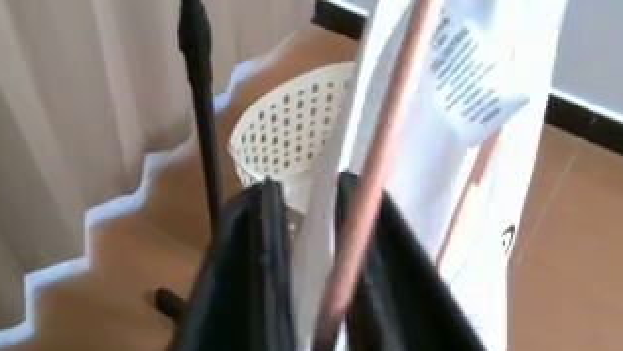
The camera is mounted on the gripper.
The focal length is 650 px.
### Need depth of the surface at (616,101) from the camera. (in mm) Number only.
1566

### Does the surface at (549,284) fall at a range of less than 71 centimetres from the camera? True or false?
False

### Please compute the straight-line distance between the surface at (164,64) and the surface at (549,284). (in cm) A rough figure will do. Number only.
96

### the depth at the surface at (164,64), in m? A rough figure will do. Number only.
1.37

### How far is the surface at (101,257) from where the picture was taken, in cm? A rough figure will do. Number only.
143

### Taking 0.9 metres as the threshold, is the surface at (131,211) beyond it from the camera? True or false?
True

